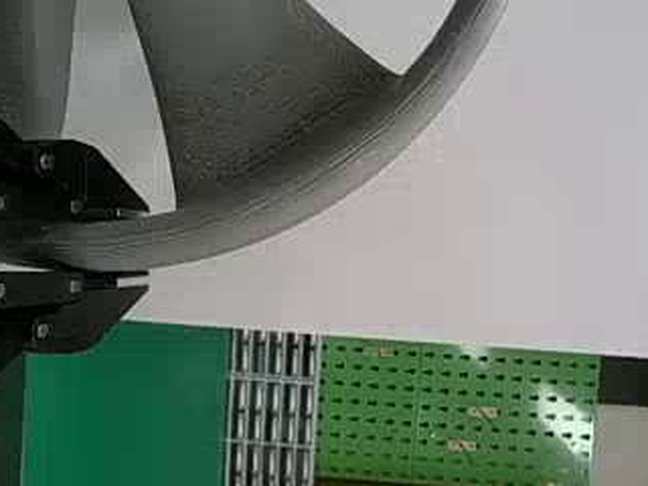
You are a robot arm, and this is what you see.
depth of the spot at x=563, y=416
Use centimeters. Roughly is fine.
117 centimeters.
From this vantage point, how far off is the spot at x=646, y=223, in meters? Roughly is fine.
0.33 meters.
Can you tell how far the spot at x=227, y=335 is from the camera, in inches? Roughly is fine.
42 inches.
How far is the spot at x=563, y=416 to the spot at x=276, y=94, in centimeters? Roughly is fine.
133 centimeters.
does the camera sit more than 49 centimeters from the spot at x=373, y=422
Yes.
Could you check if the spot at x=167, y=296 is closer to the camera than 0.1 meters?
No.
